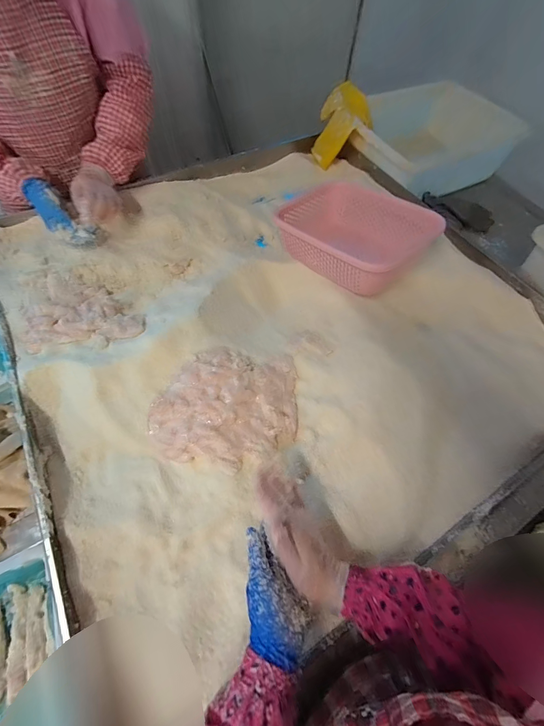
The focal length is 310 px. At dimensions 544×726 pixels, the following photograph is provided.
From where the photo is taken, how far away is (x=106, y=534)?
1.492 feet

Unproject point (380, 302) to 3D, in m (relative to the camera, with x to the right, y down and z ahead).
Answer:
(0.249, -0.139, 0.710)

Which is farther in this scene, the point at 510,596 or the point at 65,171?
the point at 510,596

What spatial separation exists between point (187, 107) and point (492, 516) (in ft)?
6.206

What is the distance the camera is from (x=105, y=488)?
492 mm

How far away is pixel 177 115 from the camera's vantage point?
4.757 feet

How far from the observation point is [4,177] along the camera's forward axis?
0.646 metres

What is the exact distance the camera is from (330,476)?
51.0 cm

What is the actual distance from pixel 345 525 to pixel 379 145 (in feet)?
3.207

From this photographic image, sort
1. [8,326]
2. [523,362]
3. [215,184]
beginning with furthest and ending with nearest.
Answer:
[215,184] > [523,362] > [8,326]

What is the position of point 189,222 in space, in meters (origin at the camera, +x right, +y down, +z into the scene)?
(-0.212, -0.362, 0.794)

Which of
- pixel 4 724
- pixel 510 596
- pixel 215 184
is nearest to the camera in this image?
pixel 4 724

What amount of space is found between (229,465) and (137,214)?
67.7 centimetres

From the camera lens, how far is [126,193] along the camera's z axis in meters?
0.831

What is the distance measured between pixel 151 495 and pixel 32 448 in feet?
0.653

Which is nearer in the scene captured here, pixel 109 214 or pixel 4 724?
pixel 4 724

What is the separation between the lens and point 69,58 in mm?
615

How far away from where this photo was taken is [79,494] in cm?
48.4

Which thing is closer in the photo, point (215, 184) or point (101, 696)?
point (101, 696)

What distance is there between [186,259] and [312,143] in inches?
24.44

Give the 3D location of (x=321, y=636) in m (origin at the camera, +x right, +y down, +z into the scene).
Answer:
(0.060, 0.333, 0.375)

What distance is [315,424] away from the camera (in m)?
0.551

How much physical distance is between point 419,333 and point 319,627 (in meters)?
0.571
